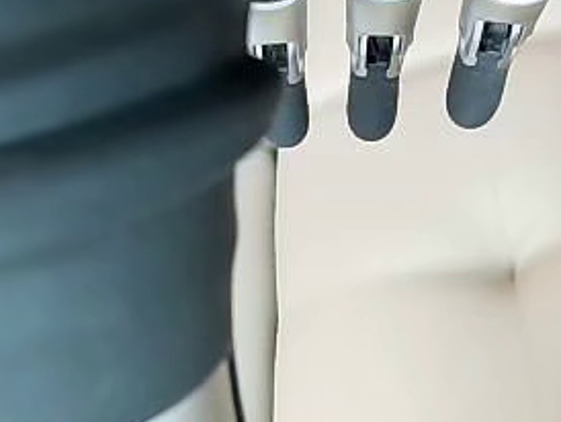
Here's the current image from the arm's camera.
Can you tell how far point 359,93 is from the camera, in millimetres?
179 mm
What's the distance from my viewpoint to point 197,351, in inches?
2.5 in
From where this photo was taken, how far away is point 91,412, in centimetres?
6.0 cm
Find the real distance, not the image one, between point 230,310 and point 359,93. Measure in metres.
0.122 m
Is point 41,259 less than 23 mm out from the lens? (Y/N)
N
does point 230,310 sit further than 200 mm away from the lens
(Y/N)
N
